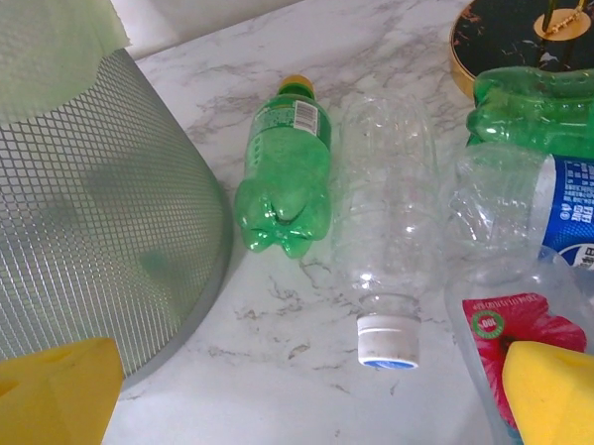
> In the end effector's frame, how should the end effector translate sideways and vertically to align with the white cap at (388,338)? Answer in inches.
1.4 to the right / 2.4 down
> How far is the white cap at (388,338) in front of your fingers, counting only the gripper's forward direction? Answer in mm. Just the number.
72
